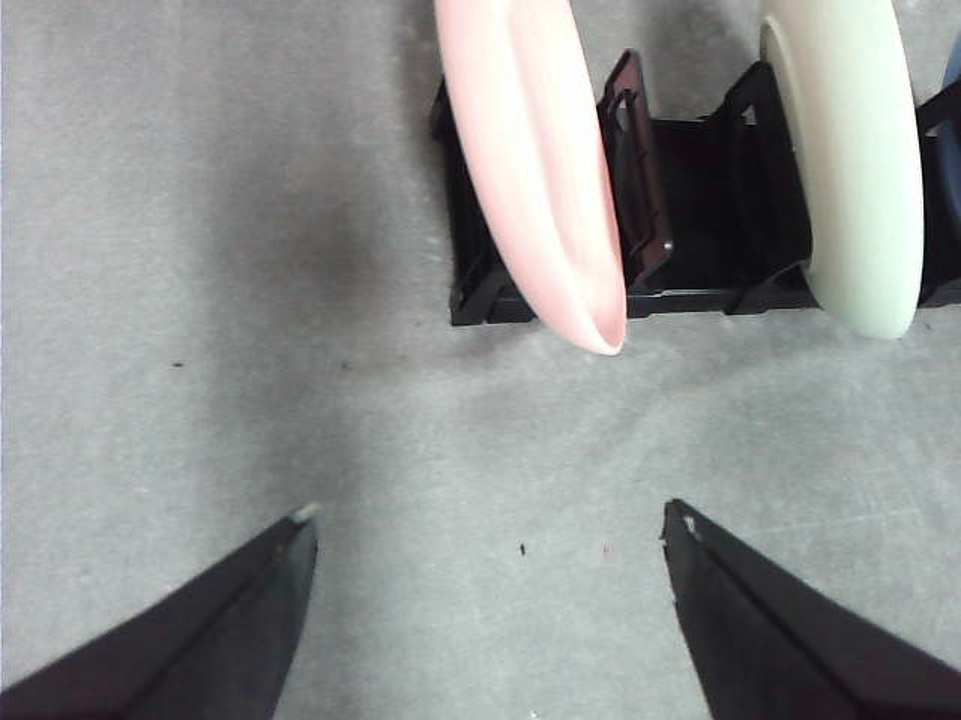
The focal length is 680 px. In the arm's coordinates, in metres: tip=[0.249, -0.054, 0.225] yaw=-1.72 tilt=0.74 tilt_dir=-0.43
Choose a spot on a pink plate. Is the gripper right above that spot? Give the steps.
Pink plate: at (521, 146)
Spot straight below the gripper: (387, 576)
Error right in the image ≈ 0.021 m
Error up in the image ≈ 0.118 m
Image right, in the arm's axes = (cos(yaw), sin(yaw)) = (cos(-1.72), sin(-1.72)) = (-0.149, -0.989)
Image up, in the arm's axes = (-sin(yaw), cos(yaw)) = (0.989, -0.149)
Move = error right * image right + error up * image up = 0.021 * (-0.149, -0.989) + 0.118 * (0.989, -0.149) = (0.114, -0.038) m
Target = tip + move = (0.249, -0.054) + (0.114, -0.038) = (0.363, -0.092) m
Length of the move = sqrt(0.114^2 + (-0.038)^2) = 0.120 m
Lined up (within 0.02 m)? 0.120 >= 0.02, so no
